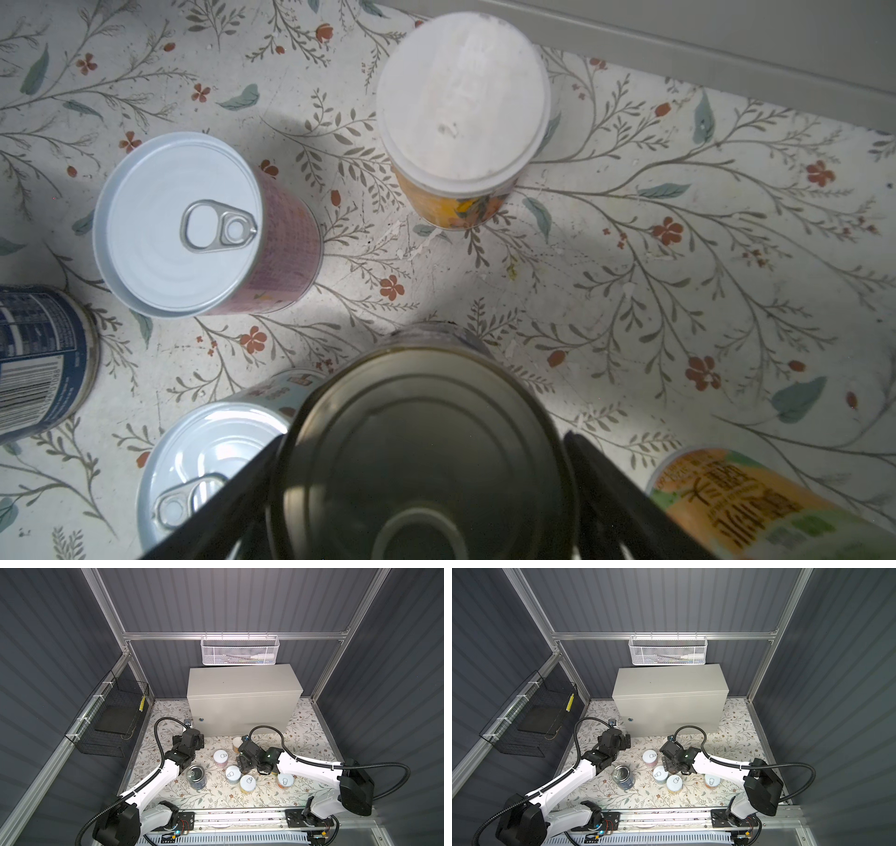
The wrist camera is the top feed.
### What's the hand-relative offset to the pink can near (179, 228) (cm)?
left by 10.6; up by 4.3; forward by 6.7

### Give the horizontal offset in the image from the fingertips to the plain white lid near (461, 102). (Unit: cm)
right by 1.3

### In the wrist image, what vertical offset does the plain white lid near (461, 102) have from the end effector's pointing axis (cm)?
up by 8.8

